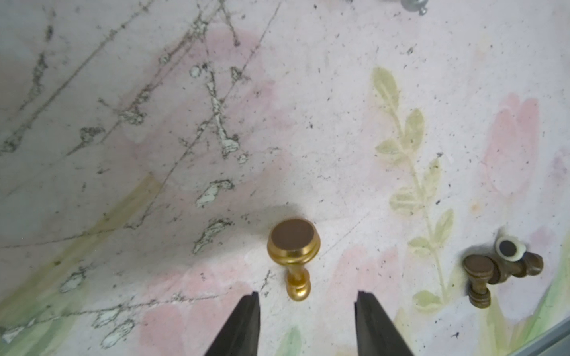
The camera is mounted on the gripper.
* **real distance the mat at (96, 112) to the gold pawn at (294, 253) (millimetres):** 97
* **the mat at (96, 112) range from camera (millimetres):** 112
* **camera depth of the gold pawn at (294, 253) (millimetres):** 122
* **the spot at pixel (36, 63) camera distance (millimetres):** 104
